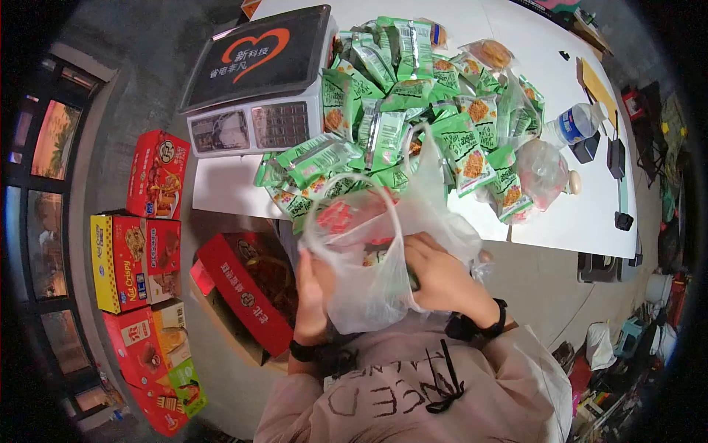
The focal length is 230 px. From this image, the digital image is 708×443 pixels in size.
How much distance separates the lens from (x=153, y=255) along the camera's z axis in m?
0.743

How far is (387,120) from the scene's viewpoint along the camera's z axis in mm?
352

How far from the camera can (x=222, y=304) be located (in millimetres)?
627

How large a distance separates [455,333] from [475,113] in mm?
374

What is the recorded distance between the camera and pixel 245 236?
0.845 metres

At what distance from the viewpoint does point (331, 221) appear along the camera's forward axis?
11.92 inches

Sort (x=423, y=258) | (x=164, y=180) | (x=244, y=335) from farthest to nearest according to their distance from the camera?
(x=164, y=180) > (x=244, y=335) > (x=423, y=258)

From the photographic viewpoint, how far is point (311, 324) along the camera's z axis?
0.326m

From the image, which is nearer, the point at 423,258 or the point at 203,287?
the point at 423,258

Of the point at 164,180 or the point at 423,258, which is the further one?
the point at 164,180

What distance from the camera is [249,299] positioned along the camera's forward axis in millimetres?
610

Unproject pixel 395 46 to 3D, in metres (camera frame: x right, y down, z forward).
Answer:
(0.083, -0.328, 0.344)

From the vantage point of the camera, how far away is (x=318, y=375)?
336 millimetres

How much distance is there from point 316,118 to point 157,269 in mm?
1038

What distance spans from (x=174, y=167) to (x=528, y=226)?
1401 mm

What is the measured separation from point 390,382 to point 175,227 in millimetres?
1192

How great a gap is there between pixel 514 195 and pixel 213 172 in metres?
0.638

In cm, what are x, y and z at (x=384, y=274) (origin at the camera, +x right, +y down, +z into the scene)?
(3.7, 6.8, 25.7)

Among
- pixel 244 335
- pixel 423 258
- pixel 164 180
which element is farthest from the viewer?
pixel 164 180

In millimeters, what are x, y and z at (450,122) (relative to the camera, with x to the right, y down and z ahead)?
(166, -159, 337)

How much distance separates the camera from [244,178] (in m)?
0.448

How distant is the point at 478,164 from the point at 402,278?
225 millimetres
